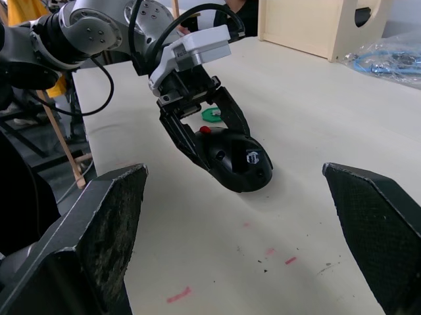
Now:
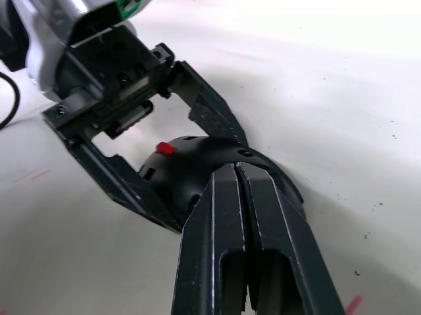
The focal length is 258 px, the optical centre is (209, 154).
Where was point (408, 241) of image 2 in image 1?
[326, 239]
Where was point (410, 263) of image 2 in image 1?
[322, 248]
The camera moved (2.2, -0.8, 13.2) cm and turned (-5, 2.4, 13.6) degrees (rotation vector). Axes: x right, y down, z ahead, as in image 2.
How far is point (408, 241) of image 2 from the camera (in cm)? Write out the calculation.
Same point in image 1: (326, 239)
Lens distortion: too large to triangulate
Estimated depth ≈ 11.4 cm
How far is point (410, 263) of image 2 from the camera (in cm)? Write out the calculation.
Same point in image 1: (322, 248)
Lens distortion: too large to triangulate
Estimated depth ≈ 10.8 cm
